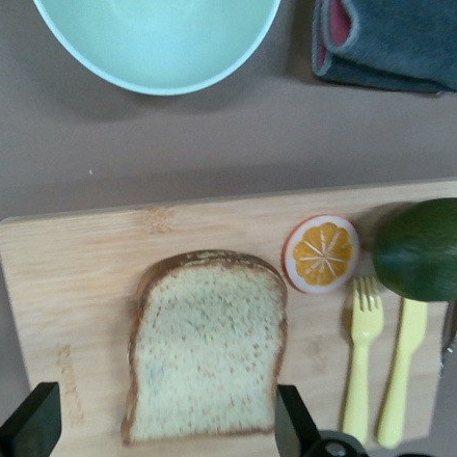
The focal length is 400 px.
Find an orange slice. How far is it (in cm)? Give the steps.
Position in the image: (321, 251)
Edges: (321, 215), (321, 292)
Size in the image = 292 − 215 = 77 px
Real size ≈ 5.7 cm
Distance = focal length × real size / size in the image = 400 × 5.7 / 77 = 29.6 cm
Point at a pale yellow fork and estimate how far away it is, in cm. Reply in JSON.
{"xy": [367, 303], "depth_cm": 29.5}
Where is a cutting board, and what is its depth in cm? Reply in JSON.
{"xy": [74, 265], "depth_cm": 25.3}
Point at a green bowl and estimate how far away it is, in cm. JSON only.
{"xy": [155, 47], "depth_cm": 22.2}
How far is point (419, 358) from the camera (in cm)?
33.5
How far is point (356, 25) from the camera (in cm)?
21.5
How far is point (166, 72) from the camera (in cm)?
21.4
